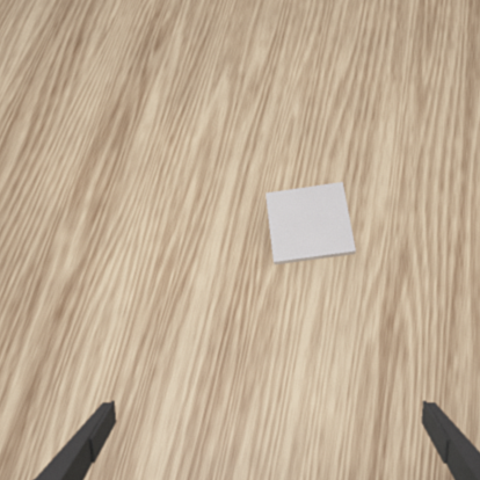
left or right of the gripper, the tile?
=> right
Given the gripper's current pointing direction, how far ahead of the fingertips is the tile? In m, please. Leave out the unit.
=> 0.244
How big a vertical shift, in the gripper's own frame, aims the gripper at the tile? In m, please. Leave out the unit. Positive means down.
=> -0.021
